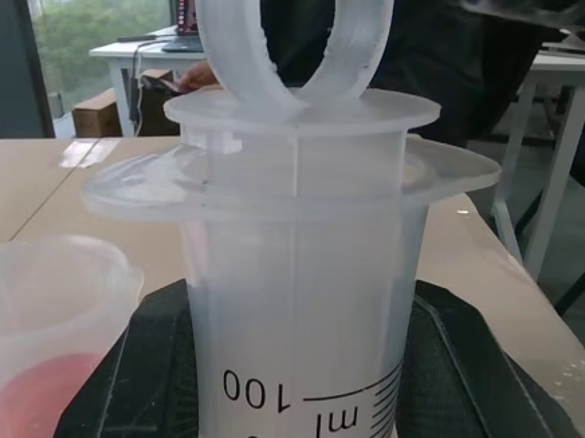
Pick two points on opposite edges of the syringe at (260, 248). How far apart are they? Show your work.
Real span: about 4.9 cm
Edges: (84, 192), (412, 298)
Apparent span = sqrt((412 - 84)^2 + (298 - 192)^2) = 345 px
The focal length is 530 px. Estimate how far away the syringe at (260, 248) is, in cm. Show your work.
Depth = focal length * real span / apparent span = 530 * 4.9 / 345 = 7.5 cm
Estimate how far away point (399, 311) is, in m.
0.077
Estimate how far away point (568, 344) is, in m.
0.300
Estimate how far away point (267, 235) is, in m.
0.069
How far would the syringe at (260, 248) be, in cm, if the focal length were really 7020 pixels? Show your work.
Depth = focal length * real span / apparent span = 7020 * 4.9 / 345 = 99.7 cm
